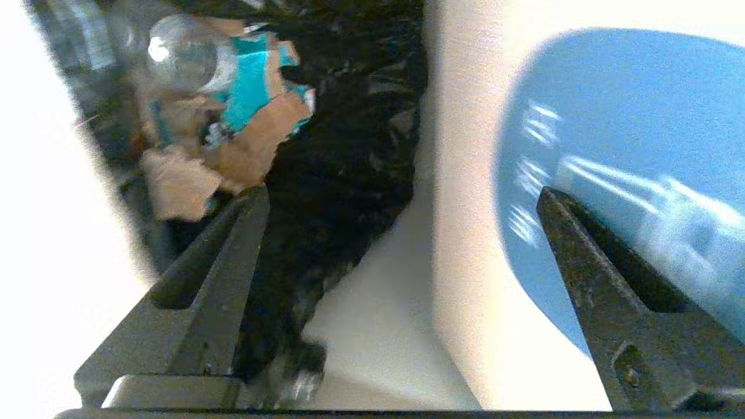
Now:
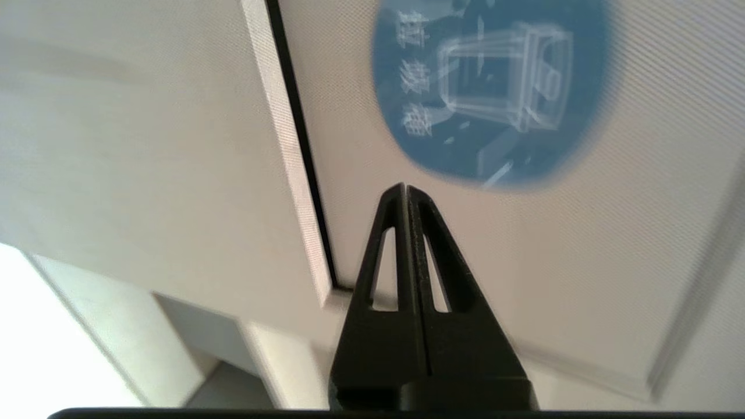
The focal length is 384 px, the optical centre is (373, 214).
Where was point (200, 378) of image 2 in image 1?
out of view
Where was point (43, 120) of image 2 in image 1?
out of view
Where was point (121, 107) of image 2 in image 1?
out of view
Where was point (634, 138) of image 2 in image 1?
out of view
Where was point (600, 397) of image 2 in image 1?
out of view
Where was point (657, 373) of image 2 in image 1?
out of view
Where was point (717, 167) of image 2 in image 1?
out of view
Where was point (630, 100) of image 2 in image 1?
out of view
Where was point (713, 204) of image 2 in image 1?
out of view
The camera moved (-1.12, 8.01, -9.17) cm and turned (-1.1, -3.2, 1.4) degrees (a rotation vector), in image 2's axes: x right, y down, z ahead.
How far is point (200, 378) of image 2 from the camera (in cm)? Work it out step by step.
Same point in image 1: out of view, so can't triangulate
Estimated depth ≈ 85.9 cm
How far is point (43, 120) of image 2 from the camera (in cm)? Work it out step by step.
Same point in image 1: out of view, so can't triangulate
Estimated depth ≈ 28.7 cm
